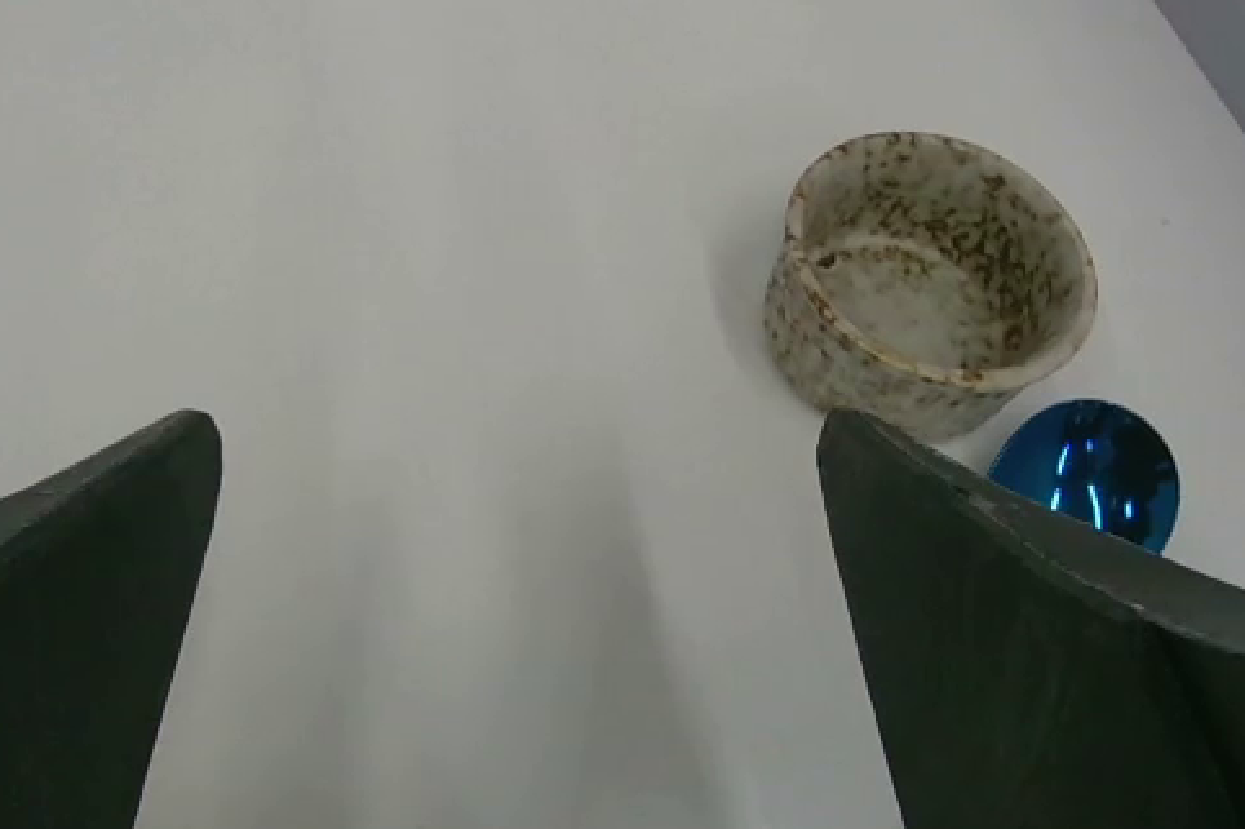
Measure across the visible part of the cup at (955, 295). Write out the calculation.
Real size ≈ 6.9 cm
Opposite edges: (783, 241), (1086, 336)
Size in pixels = √((1086 − 783)² + (336 − 241)²) = 318 px
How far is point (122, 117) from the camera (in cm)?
28.9
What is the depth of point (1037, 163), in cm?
30.5
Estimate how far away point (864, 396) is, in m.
0.23
